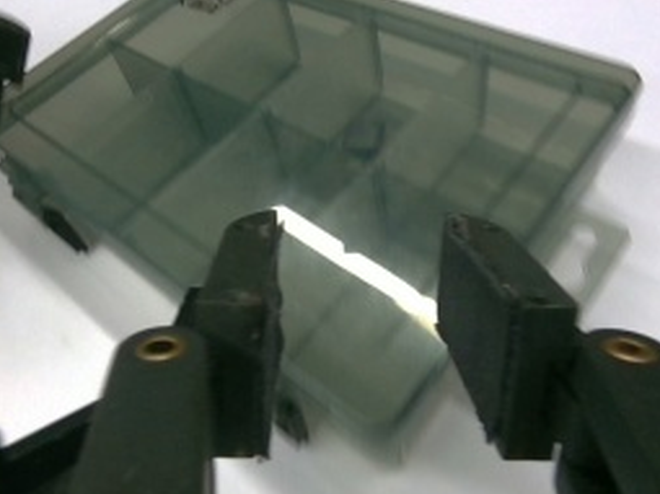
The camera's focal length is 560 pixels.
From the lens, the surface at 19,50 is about 18 cm away.
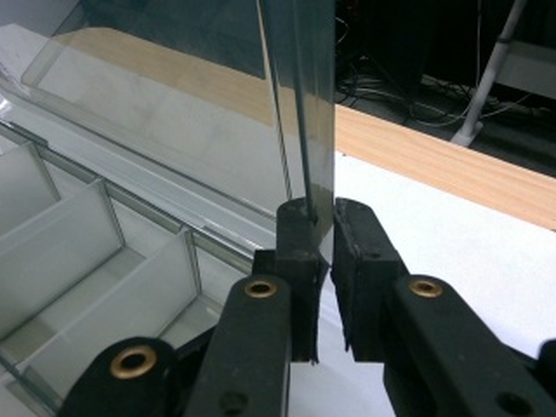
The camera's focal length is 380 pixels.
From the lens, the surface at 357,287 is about 7 cm away.
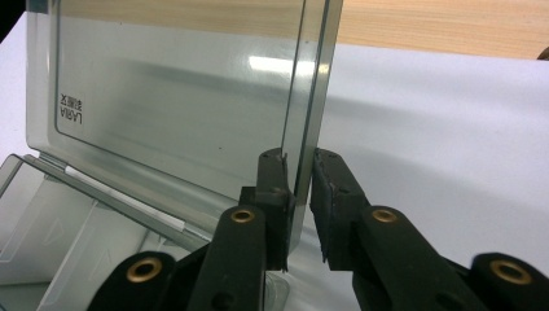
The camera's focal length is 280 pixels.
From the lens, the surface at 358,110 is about 15 cm away.
